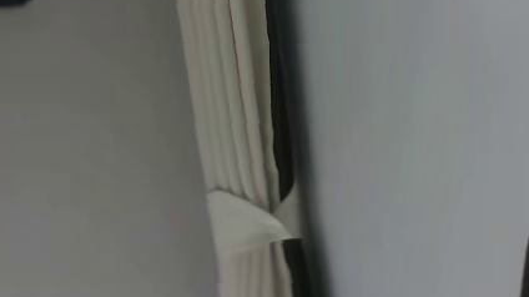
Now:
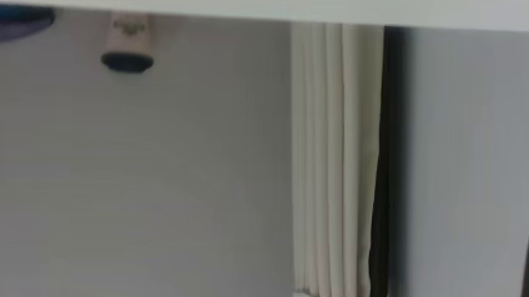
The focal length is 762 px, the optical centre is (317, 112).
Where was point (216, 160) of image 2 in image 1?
[112, 83]
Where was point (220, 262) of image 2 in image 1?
[131, 180]
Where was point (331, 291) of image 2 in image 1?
[241, 182]
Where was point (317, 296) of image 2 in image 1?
[229, 189]
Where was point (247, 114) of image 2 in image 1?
[137, 34]
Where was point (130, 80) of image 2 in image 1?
[12, 14]
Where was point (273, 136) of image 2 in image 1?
[166, 53]
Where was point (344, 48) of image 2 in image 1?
out of view
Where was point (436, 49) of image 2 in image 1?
out of view
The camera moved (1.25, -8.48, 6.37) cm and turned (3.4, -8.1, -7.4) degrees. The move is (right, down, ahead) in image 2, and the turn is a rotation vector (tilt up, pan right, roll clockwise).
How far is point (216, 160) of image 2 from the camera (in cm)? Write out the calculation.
In image 1: (112, 83)
Lens distortion: small
With the camera's turn undone = (112, 83) rotated by (-3.4, 8.1, 7.4) degrees = (226, 110)
Parallax in y = 110 - 160 = -50 px
Pixels from centre = 110 - 112 = -2 px
Depth = (focal length * move down - pixels from centre * move ahead) / parallax = (762 * (-8.48) - (-2) * 6.37) / (-50) = (-6461.76 - (-12.74)) / (-50) = -6449.02 / (-50) = 129.0 cm
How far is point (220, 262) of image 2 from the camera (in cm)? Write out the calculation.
In image 1: (131, 180)
Lens distortion: small
With the camera's turn undone = (131, 180) rotated by (-3.4, 8.1, 7.4) degrees = (231, 206)
Parallax in y = 206 - 262 = -56 px
Pixels from centre = 206 - 112 = 94 px
Depth = (focal length * move down - pixels from centre * move ahead) / parallax = (762 * (-8.48) - 94 * 6.37) / (-56) = (-6461.76 - 598.78) / (-56) = -7060.54 / (-56) = 126.1 cm
